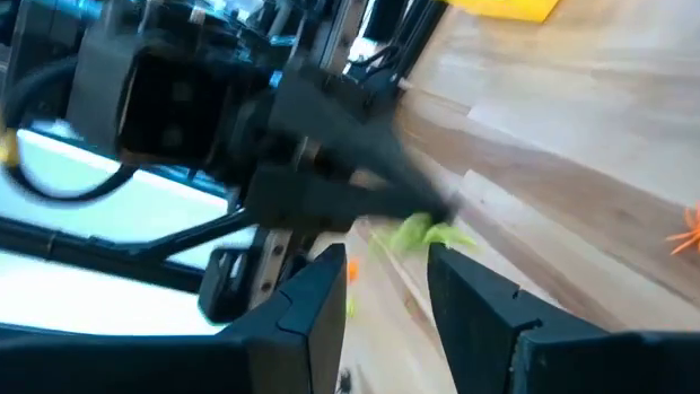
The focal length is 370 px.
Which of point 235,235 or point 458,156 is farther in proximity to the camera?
point 235,235

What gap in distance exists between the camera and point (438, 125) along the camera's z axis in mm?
427

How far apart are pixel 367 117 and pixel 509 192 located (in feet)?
0.637

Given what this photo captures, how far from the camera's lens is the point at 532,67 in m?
0.334

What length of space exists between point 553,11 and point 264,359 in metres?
0.403

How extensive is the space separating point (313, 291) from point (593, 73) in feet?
1.001

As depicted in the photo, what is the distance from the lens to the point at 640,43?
25.5 centimetres

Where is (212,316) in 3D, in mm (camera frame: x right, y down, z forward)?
(-62, 54, 166)

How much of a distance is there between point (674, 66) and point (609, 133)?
0.174 feet

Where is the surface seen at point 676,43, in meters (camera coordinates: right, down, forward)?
(0.213, -0.100, 0.234)

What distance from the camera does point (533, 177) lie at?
292 mm

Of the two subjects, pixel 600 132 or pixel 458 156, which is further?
pixel 458 156

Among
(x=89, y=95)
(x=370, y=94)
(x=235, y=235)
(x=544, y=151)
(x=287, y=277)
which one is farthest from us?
(x=235, y=235)

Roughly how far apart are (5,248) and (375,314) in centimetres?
47.0

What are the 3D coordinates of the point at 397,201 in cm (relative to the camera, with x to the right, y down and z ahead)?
(1.6, 0.1, 12.3)

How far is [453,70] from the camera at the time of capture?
0.441 metres

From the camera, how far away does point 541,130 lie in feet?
0.986

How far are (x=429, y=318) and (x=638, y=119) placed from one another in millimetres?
222

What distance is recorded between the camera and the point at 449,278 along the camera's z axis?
0.282 ft

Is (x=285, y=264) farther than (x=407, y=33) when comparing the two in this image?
No

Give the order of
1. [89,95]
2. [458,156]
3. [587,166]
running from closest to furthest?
[89,95] → [587,166] → [458,156]

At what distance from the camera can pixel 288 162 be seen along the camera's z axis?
0.164 m

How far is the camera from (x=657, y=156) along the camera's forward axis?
0.220 meters
